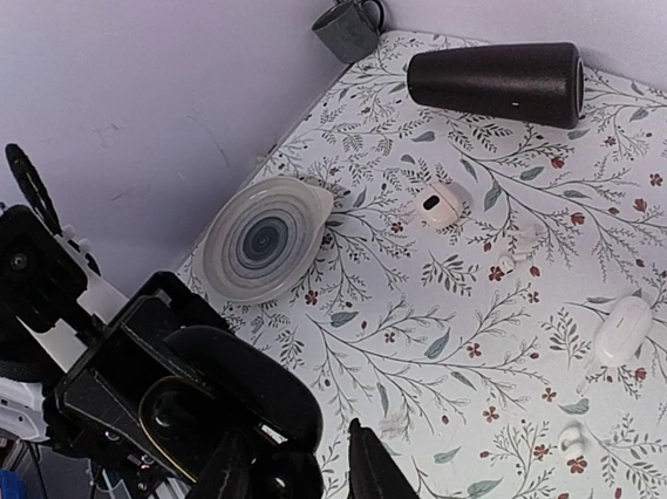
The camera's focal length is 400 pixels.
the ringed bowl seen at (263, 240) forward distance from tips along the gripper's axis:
0.42 m
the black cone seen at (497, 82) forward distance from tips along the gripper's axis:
0.35 m
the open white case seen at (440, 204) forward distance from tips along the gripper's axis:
0.32 m
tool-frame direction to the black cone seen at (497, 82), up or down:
up
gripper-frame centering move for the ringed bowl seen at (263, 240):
0.04 m to the left / 0.14 m down
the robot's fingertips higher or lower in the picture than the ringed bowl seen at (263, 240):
lower
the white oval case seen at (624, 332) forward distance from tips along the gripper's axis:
0.13 m
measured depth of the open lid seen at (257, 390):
0.09 m
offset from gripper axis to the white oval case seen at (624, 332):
0.27 m to the right / 0.09 m down
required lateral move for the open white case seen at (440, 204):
right
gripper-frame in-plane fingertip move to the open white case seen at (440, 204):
0.15 m to the right / 0.05 m down
